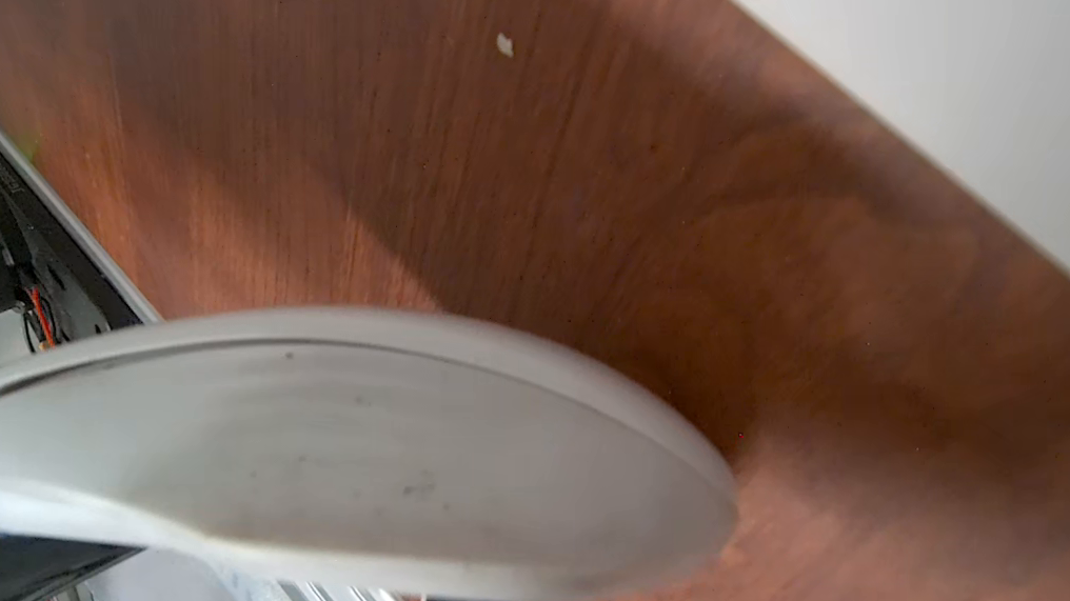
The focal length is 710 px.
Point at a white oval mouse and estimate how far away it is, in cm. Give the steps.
Pixel: (335, 445)
Endpoints: (321, 582), (349, 309)
Apparent size = √((349 − 321)² + (582 − 309)²) = 274 px
True size ≈ 3.1 cm
Distance = focal length × true size ÷ apparent size = 710 × 3.1 ÷ 274 = 8.0 cm
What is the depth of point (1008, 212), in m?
0.07
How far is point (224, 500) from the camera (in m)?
0.08
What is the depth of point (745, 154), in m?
0.09
